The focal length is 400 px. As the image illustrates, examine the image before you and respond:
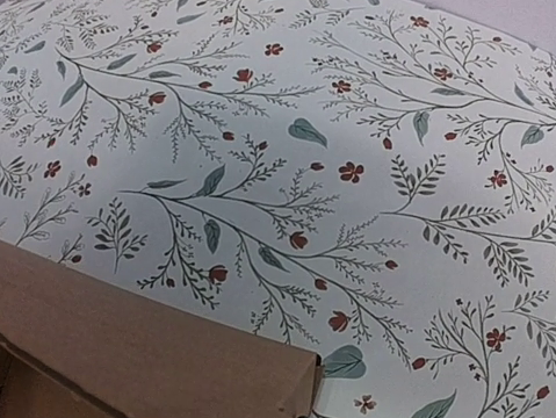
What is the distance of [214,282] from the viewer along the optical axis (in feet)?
0.767

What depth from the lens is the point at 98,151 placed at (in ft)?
0.956

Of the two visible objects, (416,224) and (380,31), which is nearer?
(416,224)

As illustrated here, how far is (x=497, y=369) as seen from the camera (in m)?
0.193

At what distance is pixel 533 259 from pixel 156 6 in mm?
427

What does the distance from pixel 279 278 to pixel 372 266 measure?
56 mm

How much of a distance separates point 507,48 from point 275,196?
0.897ft

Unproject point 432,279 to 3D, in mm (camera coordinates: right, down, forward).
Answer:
(93, 42, 223)

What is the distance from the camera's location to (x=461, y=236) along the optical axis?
23.4 cm

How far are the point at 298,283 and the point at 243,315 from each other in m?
0.037

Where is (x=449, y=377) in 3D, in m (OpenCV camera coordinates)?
(0.097, 0.094, 0.195)

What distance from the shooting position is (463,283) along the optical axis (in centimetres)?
21.9

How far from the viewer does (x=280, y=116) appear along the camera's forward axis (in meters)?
0.290

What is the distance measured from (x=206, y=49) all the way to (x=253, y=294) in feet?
0.748

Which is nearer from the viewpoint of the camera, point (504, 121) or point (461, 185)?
point (461, 185)

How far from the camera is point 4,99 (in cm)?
34.5

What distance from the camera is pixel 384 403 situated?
192 millimetres

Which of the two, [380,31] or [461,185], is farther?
[380,31]

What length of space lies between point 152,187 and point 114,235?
0.043 metres

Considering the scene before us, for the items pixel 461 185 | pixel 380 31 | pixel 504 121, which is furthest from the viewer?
pixel 380 31

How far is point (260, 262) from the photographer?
237 millimetres

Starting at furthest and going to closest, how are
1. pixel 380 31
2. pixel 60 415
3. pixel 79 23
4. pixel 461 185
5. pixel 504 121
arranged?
pixel 79 23 → pixel 380 31 → pixel 504 121 → pixel 461 185 → pixel 60 415

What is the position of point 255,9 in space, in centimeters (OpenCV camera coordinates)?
(-2.2, -19.8, 36.0)
